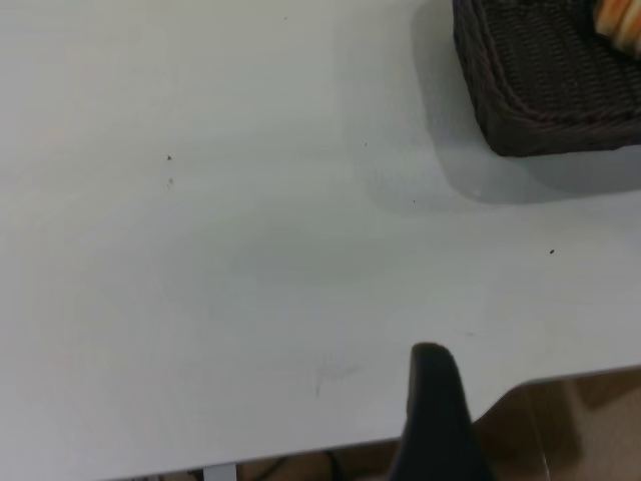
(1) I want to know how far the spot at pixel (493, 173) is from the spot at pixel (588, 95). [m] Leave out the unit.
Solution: 0.095
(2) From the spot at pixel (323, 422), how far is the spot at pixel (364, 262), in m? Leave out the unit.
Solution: 0.118
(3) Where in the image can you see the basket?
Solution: (546, 79)
